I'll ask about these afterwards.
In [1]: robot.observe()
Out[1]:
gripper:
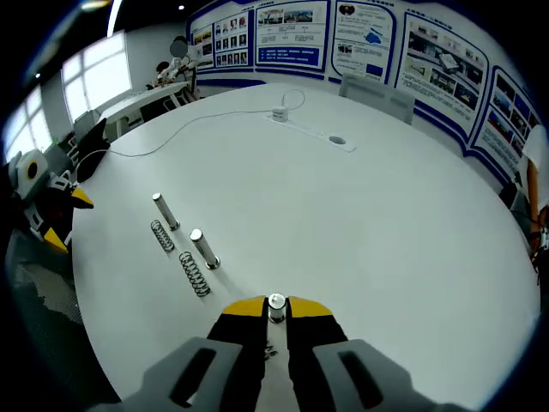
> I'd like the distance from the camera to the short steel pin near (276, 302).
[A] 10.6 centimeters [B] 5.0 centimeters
[A]
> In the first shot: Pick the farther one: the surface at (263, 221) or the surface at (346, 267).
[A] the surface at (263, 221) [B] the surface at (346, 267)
[A]
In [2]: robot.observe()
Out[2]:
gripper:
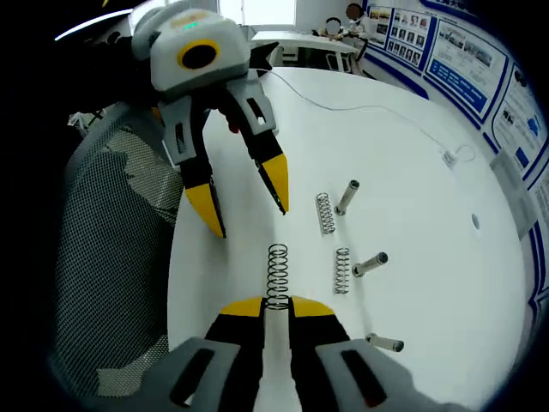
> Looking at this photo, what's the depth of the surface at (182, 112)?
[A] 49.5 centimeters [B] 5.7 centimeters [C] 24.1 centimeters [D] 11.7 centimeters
[D]
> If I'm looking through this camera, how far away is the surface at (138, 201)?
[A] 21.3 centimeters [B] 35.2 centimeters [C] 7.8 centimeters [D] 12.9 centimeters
[A]
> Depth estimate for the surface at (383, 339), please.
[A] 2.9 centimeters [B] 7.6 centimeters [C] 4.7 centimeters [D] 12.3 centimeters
[D]
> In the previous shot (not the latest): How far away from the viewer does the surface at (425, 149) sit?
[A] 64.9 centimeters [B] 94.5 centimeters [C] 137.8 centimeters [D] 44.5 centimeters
[D]
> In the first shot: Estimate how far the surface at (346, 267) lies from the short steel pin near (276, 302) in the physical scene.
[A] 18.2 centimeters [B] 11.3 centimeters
[B]
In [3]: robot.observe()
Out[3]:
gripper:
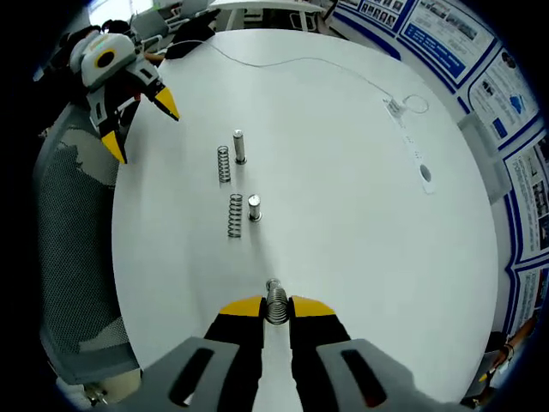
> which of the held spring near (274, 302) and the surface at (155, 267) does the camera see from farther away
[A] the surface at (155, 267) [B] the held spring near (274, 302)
[A]
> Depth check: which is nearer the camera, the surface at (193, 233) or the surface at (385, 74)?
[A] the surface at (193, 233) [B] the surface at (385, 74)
[A]
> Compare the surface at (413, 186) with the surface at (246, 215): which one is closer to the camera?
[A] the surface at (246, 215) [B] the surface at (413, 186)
[A]
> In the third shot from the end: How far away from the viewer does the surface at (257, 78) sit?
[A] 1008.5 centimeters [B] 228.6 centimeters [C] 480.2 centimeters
[B]
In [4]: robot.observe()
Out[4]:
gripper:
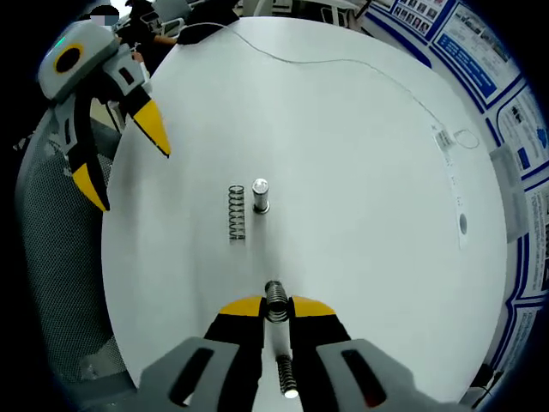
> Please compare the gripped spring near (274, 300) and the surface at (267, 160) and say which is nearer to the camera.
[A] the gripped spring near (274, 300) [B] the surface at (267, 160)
[A]
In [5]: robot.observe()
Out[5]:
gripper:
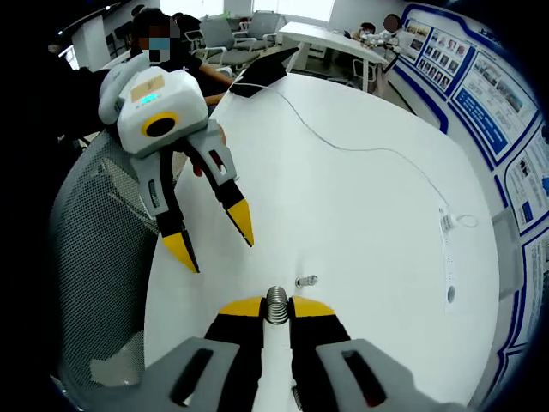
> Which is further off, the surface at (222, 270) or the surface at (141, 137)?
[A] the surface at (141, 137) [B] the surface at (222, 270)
[B]
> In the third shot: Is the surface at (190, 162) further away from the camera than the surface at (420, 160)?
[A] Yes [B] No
[B]
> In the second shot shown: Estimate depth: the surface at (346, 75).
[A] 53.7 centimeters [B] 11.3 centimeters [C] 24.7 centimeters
[A]
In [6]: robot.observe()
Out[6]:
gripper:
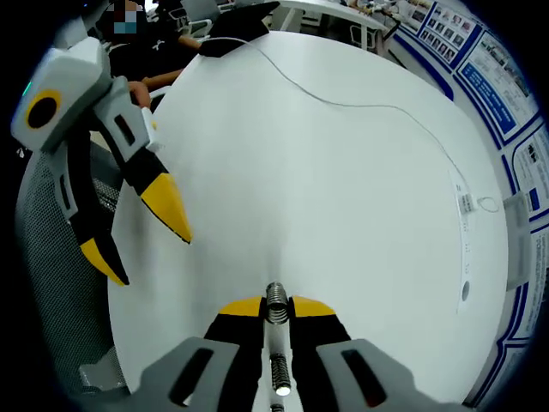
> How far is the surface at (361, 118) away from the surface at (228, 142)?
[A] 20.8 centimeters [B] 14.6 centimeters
[A]
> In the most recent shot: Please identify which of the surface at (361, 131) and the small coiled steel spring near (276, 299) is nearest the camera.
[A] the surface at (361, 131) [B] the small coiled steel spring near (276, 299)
[B]
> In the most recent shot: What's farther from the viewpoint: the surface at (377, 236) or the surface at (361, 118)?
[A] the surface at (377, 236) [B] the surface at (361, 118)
[B]
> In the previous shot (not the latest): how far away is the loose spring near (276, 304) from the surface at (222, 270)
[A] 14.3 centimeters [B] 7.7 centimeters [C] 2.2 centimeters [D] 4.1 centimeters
[A]
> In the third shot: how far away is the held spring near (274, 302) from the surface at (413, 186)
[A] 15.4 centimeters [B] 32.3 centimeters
[B]
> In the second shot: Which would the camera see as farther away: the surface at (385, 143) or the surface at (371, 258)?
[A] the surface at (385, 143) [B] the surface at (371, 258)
[A]
